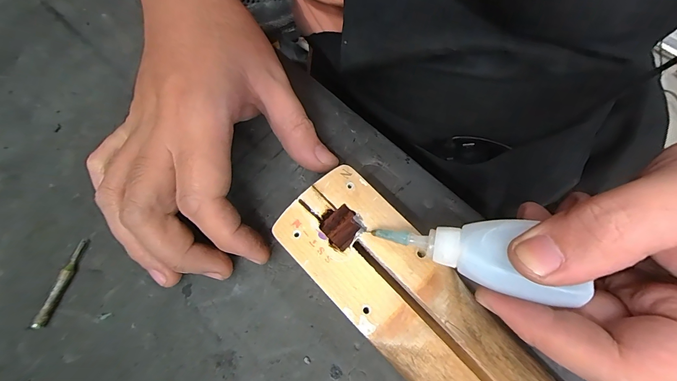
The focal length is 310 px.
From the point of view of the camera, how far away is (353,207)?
168 millimetres

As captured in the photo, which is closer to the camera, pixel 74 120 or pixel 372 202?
pixel 372 202

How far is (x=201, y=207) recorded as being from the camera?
0.15 meters

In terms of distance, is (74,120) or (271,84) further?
(74,120)

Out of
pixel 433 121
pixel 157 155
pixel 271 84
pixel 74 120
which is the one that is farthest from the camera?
pixel 433 121

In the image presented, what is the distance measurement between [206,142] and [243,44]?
0.206 feet

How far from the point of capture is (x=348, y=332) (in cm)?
17.2

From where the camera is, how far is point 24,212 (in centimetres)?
20.2

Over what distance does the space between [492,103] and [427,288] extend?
186 mm

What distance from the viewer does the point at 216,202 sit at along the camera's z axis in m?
0.16

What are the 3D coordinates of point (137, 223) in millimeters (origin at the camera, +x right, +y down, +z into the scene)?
(-97, 16, 151)

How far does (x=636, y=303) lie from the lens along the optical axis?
120mm

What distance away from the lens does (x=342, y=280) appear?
0.15 m

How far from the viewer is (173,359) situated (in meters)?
0.17

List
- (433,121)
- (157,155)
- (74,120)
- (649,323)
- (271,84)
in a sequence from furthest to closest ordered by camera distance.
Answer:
(433,121) → (74,120) → (271,84) → (157,155) → (649,323)

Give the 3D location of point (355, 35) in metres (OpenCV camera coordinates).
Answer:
(0.012, -0.107, 0.218)

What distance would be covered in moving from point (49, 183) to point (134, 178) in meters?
0.11

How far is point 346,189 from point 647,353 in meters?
0.13

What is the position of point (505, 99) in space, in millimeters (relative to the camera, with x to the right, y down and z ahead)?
(138, -75, 259)

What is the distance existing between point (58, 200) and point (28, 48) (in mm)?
137

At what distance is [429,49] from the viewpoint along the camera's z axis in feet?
0.68

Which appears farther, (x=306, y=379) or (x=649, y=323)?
(x=306, y=379)

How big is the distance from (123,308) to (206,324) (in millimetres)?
50
